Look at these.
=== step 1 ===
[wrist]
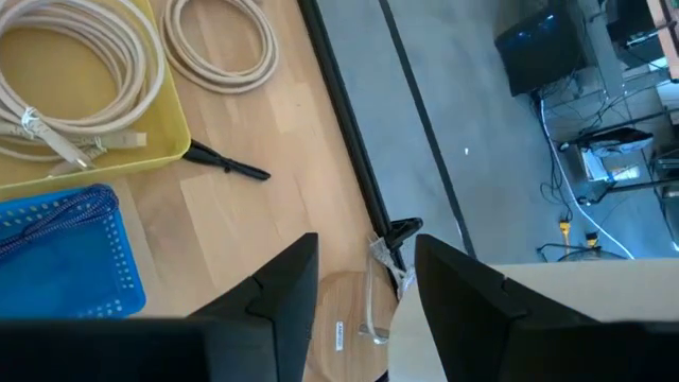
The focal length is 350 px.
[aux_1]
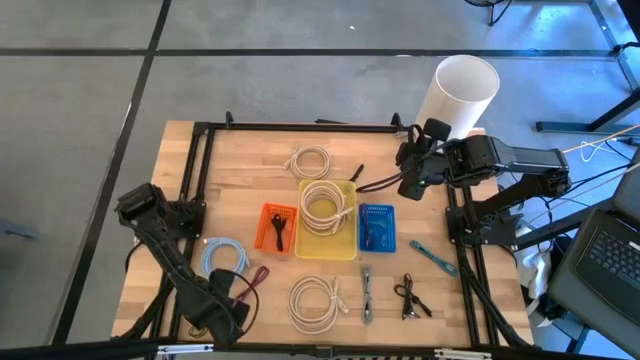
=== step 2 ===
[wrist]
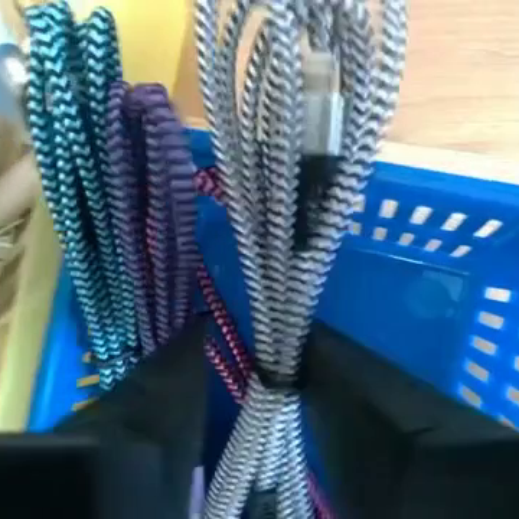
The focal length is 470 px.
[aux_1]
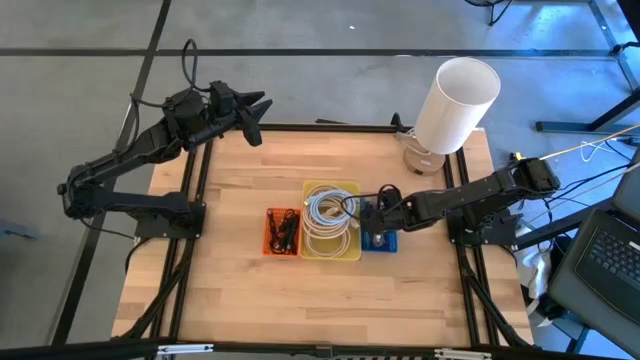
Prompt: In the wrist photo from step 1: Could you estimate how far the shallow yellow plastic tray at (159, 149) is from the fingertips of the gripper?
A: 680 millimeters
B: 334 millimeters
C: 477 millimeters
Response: B

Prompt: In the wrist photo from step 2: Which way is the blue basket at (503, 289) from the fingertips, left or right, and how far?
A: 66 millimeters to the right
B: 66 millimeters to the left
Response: A

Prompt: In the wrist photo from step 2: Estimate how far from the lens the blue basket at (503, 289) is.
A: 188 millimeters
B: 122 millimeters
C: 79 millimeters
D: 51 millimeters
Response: B

